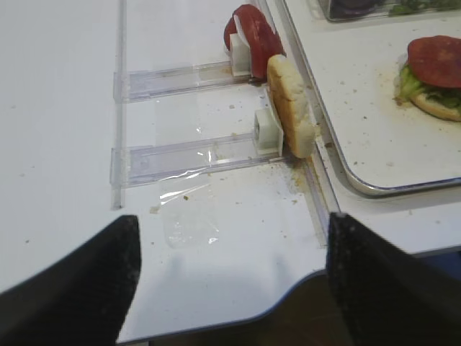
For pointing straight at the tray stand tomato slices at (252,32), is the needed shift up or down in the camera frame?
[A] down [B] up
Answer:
B
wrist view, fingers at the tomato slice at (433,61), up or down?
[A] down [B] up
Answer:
B
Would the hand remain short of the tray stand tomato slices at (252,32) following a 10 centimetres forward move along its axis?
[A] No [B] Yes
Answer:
B
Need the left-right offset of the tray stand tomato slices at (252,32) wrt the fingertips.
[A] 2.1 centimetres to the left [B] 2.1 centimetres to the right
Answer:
B
